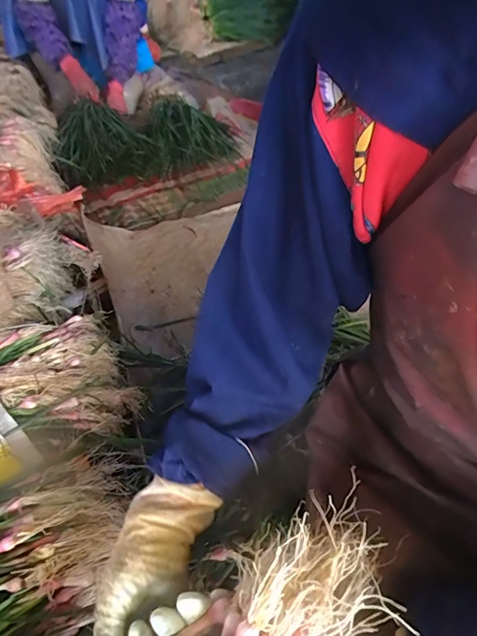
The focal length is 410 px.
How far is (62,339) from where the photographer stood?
25.24 inches

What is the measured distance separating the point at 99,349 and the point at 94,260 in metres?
0.308

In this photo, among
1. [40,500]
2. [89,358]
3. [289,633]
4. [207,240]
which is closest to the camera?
[289,633]

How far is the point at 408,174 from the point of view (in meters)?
0.221

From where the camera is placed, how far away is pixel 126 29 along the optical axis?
172.5 cm

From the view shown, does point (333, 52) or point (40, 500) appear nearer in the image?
point (333, 52)

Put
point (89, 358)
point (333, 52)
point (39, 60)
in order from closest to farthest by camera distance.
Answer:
point (333, 52) → point (89, 358) → point (39, 60)

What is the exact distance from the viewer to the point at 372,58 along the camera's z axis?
0.186 meters

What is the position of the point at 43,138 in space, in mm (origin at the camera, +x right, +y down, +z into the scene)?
(-505, -463, 1090)

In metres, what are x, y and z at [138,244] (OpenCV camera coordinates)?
(-0.291, -0.211, 1.209)

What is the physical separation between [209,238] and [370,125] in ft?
3.289

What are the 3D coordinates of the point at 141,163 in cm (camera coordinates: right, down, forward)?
(-34.0, -53.9, 146.8)

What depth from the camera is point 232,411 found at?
368 millimetres

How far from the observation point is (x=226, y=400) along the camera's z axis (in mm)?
363

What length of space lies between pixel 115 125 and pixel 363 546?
1.560 m

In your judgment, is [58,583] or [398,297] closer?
[398,297]

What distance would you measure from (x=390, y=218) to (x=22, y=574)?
0.465 m

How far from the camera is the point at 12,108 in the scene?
1.063 meters

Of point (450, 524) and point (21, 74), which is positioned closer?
point (450, 524)

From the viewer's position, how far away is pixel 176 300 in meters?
1.056

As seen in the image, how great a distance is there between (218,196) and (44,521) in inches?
45.59

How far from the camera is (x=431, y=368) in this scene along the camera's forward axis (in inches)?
10.47

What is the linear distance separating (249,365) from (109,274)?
778mm
